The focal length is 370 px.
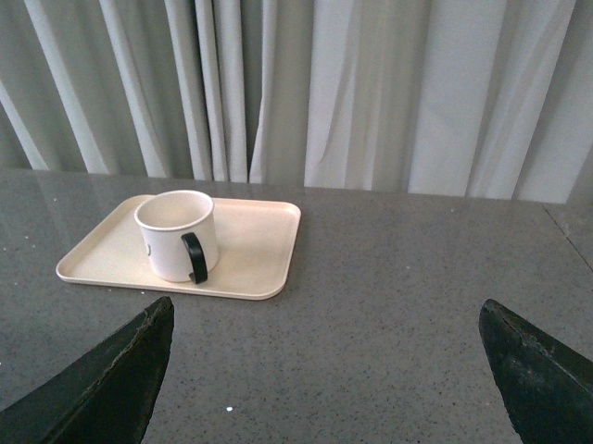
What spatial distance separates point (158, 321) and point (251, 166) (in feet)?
2.091

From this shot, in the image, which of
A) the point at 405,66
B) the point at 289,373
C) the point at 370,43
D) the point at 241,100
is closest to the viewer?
the point at 289,373

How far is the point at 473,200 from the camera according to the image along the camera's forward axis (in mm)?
661

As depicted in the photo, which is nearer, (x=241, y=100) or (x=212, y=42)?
(x=212, y=42)

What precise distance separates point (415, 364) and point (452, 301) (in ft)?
0.371

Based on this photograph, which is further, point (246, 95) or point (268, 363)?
point (246, 95)

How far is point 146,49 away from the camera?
0.631 m

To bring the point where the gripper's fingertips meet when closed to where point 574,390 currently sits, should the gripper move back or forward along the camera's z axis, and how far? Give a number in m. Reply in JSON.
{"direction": "back", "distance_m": 0.031}

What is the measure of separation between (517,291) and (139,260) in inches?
19.63

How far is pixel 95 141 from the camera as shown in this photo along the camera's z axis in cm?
72.4

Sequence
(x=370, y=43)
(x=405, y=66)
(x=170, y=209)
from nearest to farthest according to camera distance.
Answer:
1. (x=170, y=209)
2. (x=370, y=43)
3. (x=405, y=66)

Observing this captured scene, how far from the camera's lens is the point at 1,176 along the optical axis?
76.9cm

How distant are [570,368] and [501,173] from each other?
0.629 meters

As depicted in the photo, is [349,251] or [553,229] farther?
[553,229]

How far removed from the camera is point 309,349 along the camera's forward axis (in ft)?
1.260

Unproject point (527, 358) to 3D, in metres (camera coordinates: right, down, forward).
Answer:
(0.051, 0.029, 0.081)

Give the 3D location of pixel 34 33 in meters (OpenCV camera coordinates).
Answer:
(-0.469, -0.346, 0.655)

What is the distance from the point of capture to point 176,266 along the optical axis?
1.502 feet

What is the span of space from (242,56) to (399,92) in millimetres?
261

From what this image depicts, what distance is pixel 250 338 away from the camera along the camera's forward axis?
1.306 ft

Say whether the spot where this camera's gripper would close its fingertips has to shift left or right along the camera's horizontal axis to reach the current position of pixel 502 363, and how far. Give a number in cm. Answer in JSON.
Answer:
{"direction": "right", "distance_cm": 4.2}

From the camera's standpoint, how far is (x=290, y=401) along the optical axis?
33.4 centimetres

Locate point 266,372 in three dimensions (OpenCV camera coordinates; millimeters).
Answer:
(-30, 144, 361)

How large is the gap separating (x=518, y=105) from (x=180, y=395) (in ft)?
1.921

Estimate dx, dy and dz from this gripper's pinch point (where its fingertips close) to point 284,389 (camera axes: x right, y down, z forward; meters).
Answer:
(-0.019, 0.131, 0.245)

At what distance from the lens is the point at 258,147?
26.47 inches

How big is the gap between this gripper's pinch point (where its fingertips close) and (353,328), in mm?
324
